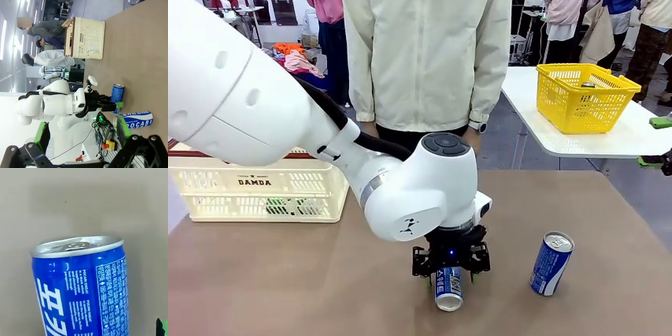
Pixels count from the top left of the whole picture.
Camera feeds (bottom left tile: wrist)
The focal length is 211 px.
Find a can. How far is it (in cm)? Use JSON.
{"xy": [83, 324], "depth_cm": 10.0}
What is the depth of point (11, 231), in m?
0.13
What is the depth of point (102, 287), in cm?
9.7
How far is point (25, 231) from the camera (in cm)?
13.3
